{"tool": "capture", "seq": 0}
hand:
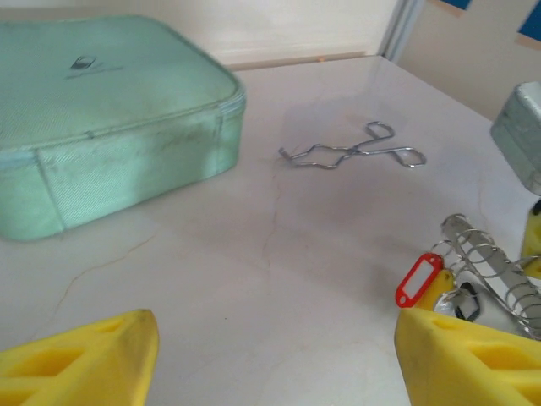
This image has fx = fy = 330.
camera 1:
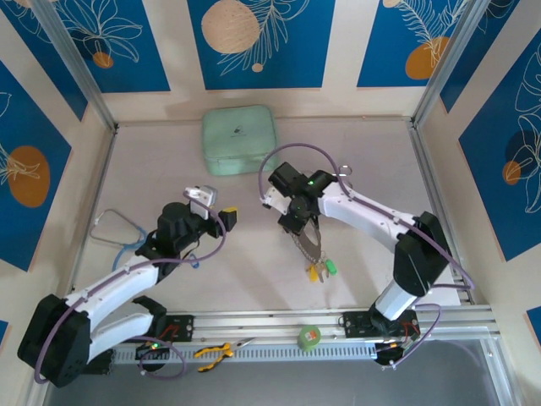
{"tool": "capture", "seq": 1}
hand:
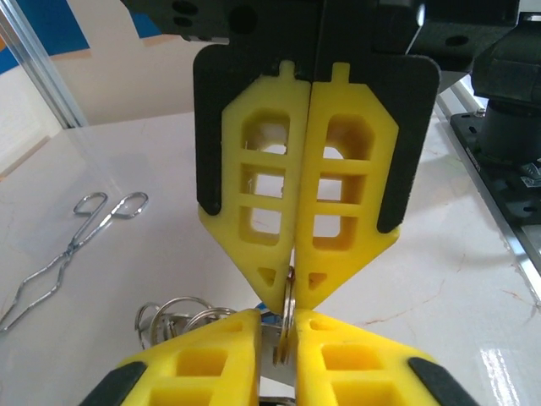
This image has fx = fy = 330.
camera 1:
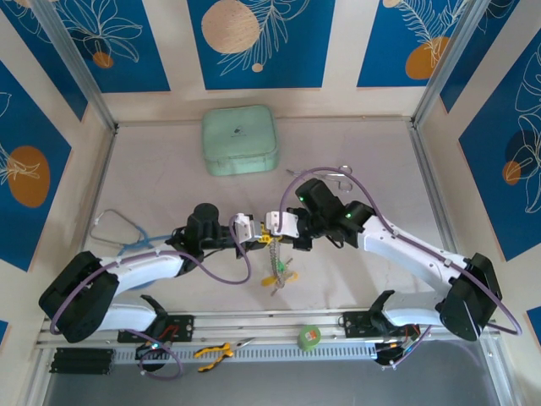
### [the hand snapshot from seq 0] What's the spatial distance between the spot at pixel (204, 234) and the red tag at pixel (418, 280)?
I get 0.188 m.

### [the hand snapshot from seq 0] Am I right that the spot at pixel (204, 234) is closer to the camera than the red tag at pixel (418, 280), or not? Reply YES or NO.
NO

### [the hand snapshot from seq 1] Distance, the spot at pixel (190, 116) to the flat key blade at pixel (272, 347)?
They're about 0.577 m apart.

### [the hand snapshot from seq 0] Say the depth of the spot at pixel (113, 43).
0.360 m.

